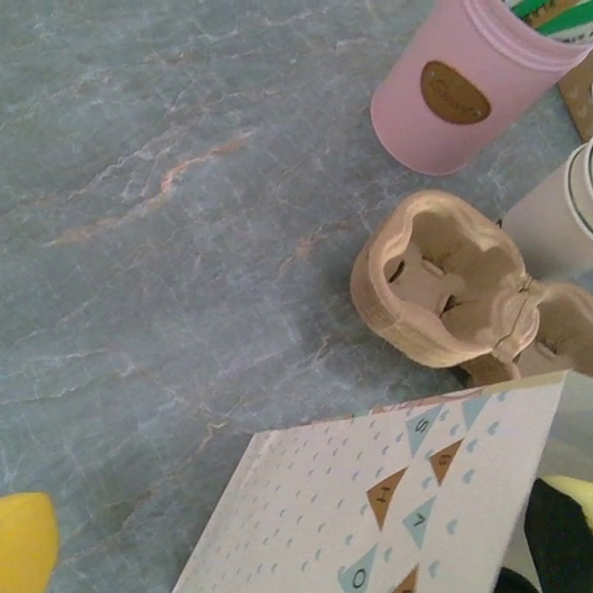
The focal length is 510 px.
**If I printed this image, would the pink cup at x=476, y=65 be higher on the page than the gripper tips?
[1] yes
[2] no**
[1] yes

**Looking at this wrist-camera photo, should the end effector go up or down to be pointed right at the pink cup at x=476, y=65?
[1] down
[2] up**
[2] up

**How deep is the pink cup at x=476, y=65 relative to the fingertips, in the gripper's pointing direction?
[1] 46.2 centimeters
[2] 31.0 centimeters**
[2] 31.0 centimeters

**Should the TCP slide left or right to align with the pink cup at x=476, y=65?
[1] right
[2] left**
[1] right

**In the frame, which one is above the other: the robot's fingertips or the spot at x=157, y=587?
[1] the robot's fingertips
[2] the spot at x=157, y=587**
[1] the robot's fingertips

